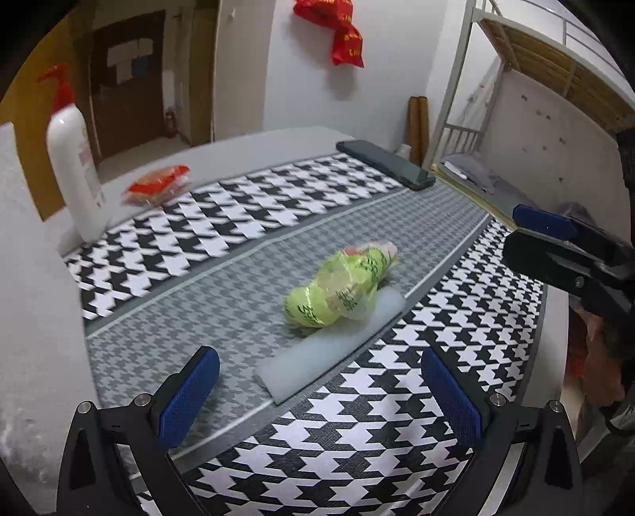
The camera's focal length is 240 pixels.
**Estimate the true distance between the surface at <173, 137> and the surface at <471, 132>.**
135.0 inches

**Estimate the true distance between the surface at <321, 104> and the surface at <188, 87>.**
67.6 inches

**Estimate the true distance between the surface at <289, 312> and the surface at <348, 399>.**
2.3 inches

